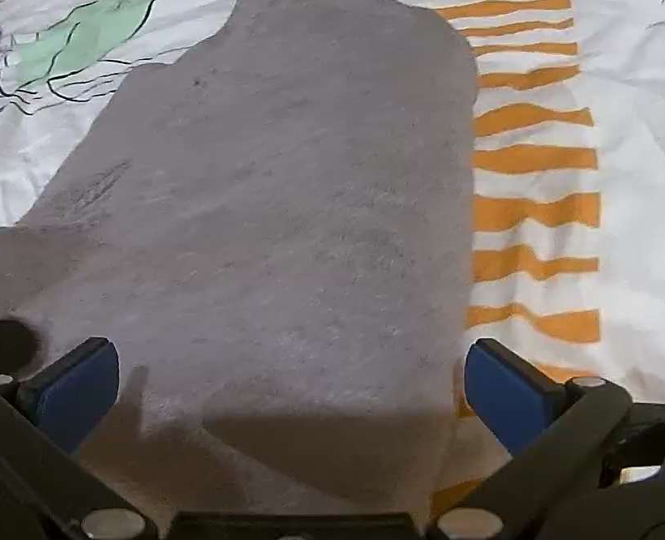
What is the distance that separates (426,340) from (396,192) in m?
0.05

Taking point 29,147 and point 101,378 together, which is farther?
point 29,147

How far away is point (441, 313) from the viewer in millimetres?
160

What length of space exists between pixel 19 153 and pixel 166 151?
0.814ft

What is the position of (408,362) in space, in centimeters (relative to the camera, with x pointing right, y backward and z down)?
(1.9, -14.9, 2.3)

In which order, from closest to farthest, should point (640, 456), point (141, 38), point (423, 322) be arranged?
point (640, 456) < point (423, 322) < point (141, 38)

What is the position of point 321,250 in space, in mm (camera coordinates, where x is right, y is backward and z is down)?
(-3, -173, -6)

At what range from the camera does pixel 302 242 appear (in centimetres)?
17.7

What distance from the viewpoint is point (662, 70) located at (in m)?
0.24

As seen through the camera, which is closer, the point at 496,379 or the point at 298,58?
the point at 496,379

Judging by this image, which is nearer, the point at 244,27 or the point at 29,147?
the point at 244,27

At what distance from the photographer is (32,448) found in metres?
0.07

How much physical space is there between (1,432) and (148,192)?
0.529ft

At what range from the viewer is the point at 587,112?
0.792 feet

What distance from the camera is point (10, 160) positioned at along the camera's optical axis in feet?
1.33

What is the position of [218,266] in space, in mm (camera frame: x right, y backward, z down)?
(-35, -182, -1)

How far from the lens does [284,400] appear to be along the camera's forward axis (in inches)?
5.49

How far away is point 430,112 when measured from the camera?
201 mm

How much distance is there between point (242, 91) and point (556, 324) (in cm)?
14.6

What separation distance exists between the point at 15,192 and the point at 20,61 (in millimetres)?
279

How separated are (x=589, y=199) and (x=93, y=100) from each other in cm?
36.4

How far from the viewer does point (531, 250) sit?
205 mm

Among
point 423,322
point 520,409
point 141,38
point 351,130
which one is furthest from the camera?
point 141,38
